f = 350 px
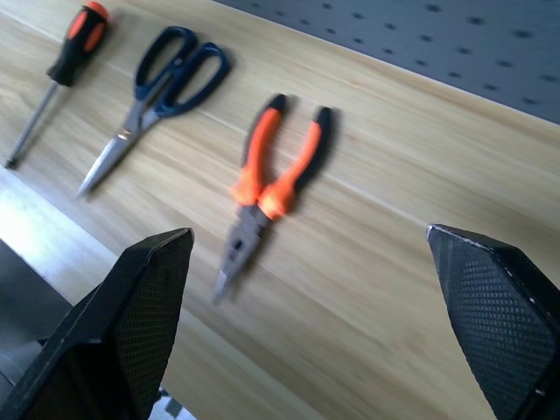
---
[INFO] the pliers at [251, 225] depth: 241 millimetres.
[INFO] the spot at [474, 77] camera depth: 226 millimetres.
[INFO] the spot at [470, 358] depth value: 80 millimetres.
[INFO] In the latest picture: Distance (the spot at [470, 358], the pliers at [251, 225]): 174 millimetres.
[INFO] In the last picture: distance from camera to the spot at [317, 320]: 217 millimetres.
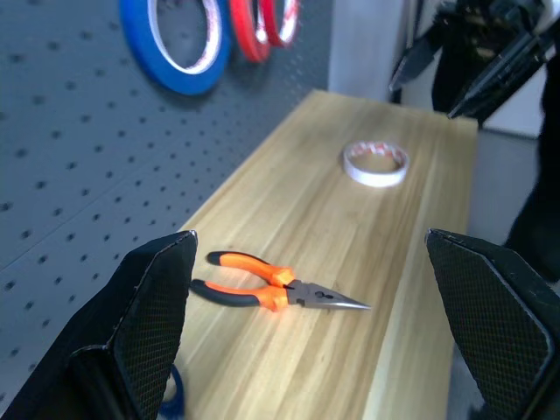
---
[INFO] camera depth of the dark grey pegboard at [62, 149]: 232 millimetres.
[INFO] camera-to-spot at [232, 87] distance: 407 millimetres.
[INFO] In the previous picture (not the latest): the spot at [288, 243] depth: 235 millimetres.
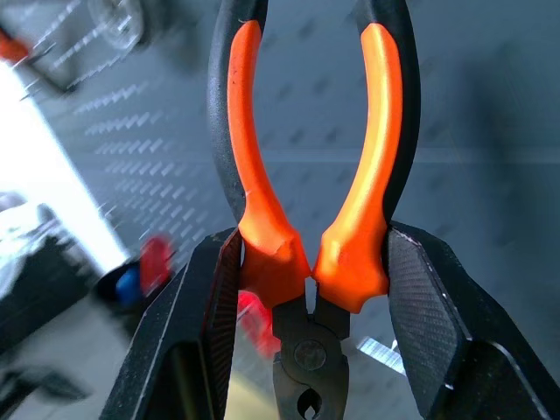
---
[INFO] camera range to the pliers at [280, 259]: 88 millimetres.
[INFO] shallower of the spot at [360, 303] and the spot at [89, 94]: The spot at [360, 303].
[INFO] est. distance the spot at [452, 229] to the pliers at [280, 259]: 117 millimetres.
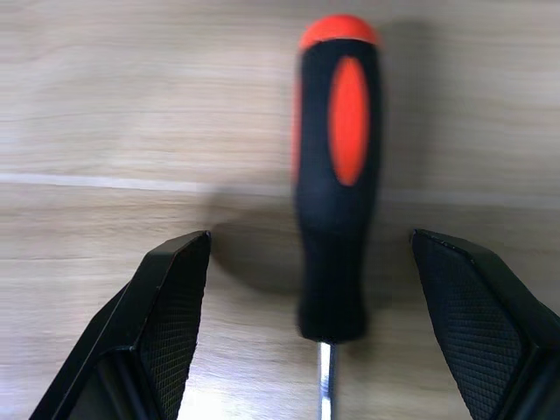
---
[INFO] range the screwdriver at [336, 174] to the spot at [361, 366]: 55 millimetres.
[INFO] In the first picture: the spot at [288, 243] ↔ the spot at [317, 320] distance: 53 millimetres.
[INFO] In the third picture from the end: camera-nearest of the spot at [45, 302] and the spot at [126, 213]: The spot at [45, 302].
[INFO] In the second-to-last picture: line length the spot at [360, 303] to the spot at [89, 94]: 353 millimetres.
